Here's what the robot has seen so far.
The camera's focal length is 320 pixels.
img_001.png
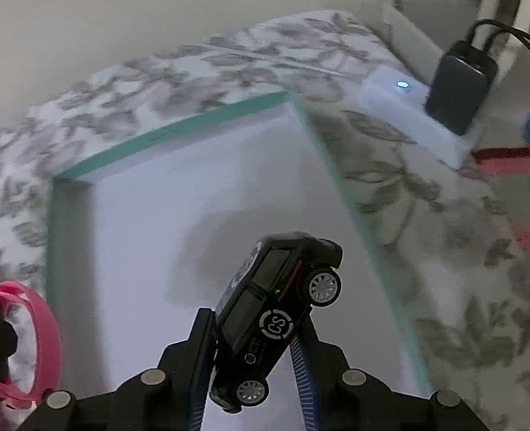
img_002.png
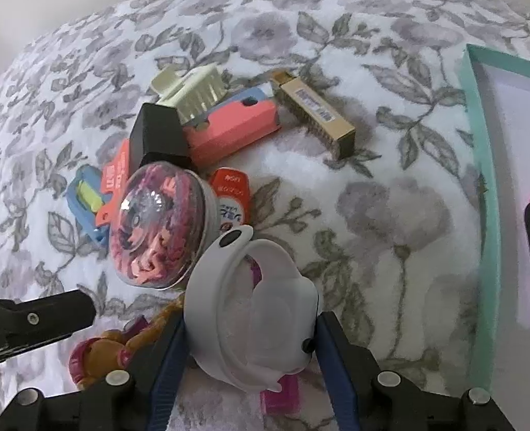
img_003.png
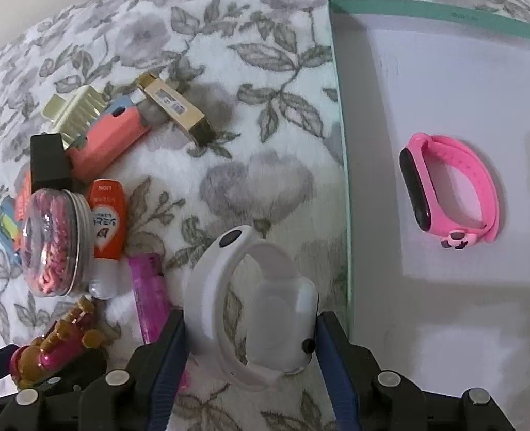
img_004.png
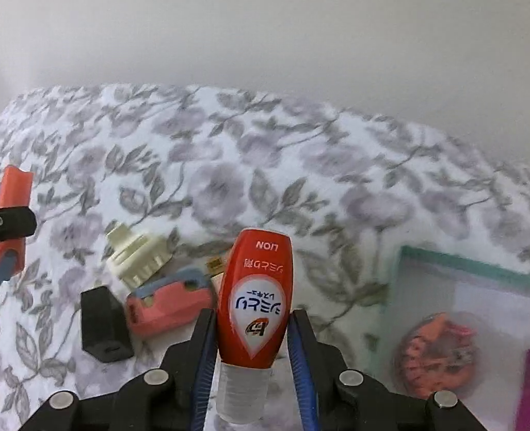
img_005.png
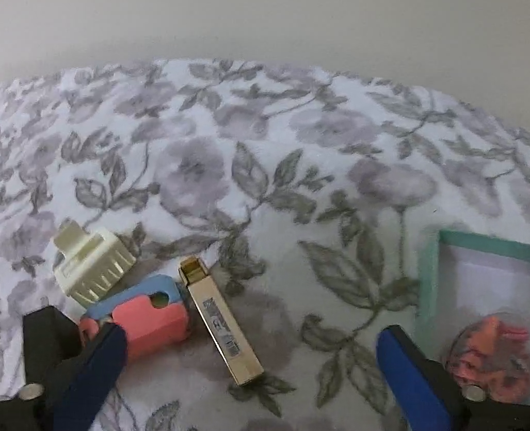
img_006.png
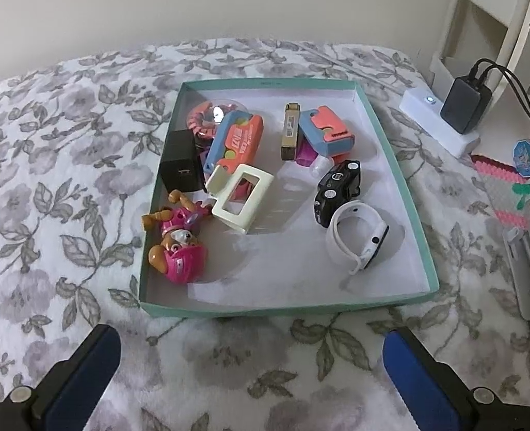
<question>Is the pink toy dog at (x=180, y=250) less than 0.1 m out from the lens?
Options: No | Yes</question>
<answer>No</answer>
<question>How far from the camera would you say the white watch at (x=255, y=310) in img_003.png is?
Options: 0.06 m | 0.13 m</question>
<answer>0.13 m</answer>
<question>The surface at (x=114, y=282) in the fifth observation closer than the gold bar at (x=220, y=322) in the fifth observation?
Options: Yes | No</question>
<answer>No</answer>
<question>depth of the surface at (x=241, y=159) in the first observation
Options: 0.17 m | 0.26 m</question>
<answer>0.26 m</answer>
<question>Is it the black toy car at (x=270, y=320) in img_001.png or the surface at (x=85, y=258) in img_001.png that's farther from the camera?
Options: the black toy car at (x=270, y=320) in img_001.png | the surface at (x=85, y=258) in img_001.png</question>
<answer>the surface at (x=85, y=258) in img_001.png</answer>
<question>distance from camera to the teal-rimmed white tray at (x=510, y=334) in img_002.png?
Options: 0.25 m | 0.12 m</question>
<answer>0.12 m</answer>
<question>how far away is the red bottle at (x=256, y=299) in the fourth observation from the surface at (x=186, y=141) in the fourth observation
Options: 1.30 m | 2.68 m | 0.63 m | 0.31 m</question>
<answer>0.31 m</answer>
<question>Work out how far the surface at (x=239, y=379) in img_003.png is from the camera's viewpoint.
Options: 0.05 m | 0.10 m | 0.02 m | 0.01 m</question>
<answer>0.10 m</answer>
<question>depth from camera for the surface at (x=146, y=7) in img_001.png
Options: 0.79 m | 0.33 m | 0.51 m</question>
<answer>0.33 m</answer>
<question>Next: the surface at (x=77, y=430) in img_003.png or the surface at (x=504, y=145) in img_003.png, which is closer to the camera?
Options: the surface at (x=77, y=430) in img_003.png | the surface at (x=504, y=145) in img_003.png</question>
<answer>the surface at (x=77, y=430) in img_003.png</answer>
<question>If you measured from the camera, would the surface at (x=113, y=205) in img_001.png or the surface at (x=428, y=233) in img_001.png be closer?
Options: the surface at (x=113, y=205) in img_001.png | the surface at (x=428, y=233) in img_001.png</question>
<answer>the surface at (x=428, y=233) in img_001.png</answer>
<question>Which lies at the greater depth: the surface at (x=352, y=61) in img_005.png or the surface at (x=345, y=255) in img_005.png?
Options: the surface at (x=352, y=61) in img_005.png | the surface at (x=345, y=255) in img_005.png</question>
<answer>the surface at (x=352, y=61) in img_005.png</answer>
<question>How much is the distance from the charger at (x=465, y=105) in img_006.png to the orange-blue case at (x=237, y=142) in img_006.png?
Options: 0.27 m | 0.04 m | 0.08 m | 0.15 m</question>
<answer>0.27 m</answer>
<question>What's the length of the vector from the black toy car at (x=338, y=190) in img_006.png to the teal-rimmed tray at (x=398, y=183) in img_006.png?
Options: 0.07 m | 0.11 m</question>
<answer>0.07 m</answer>
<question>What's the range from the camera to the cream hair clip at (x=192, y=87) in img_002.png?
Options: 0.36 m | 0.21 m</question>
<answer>0.21 m</answer>
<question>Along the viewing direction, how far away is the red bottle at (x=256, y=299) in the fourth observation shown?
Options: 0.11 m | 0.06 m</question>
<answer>0.11 m</answer>
